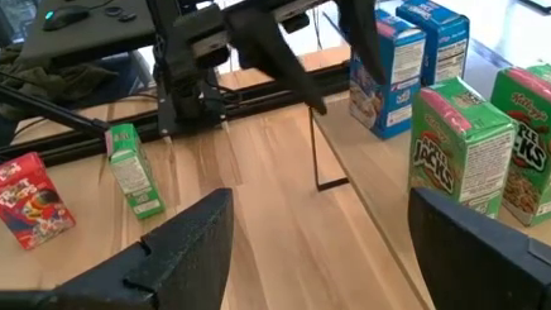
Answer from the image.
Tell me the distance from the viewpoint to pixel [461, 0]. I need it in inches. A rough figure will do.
It's about 121 in away.
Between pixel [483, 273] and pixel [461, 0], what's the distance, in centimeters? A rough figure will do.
Looks like 353 cm.
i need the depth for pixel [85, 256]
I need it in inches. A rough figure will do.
I'd estimate 23 in.
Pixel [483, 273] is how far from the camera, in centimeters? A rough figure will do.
Around 7 cm.
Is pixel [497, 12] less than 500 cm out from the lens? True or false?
true
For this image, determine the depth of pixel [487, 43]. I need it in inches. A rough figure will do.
Depth: 100 in.
